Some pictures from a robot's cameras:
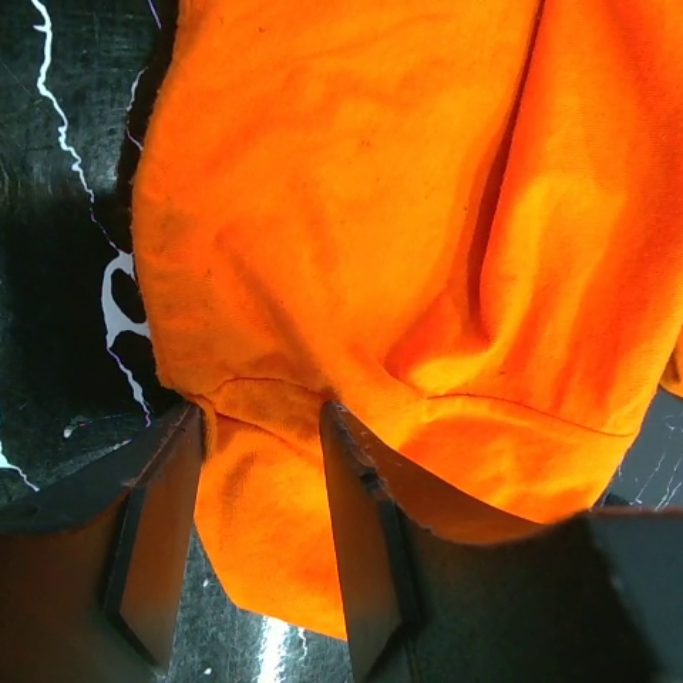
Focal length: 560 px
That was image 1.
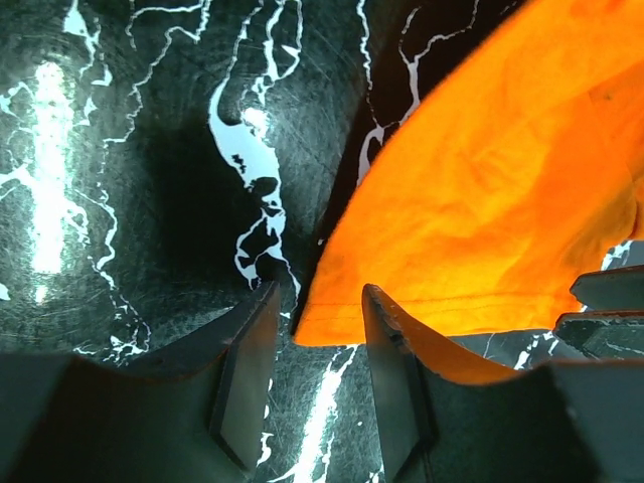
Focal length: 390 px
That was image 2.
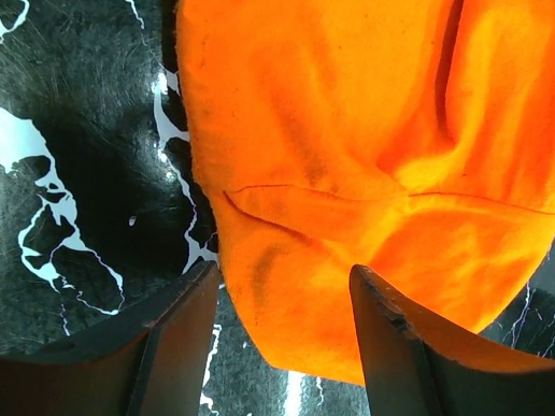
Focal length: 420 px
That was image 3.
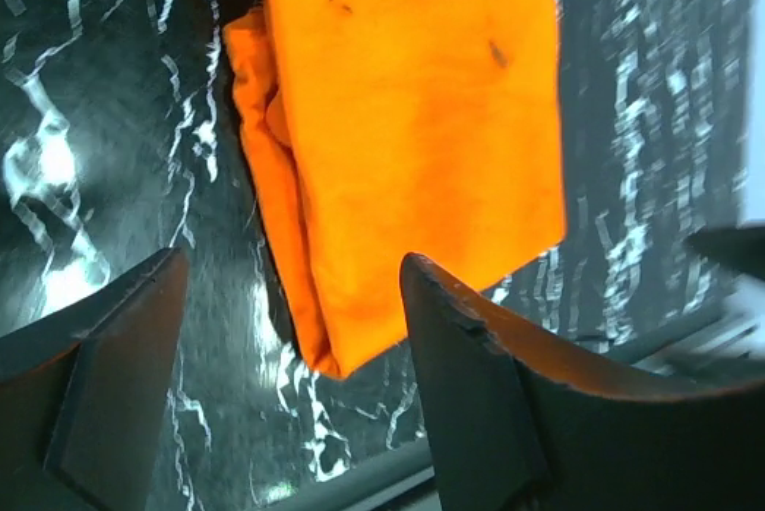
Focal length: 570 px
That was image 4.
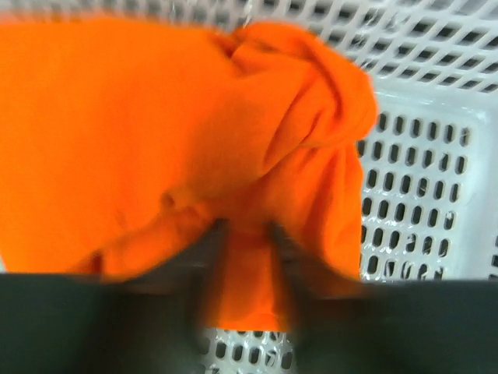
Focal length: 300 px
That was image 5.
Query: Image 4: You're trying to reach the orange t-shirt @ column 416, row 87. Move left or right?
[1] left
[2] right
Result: [2]
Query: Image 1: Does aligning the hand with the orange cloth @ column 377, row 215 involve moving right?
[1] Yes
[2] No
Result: [1]
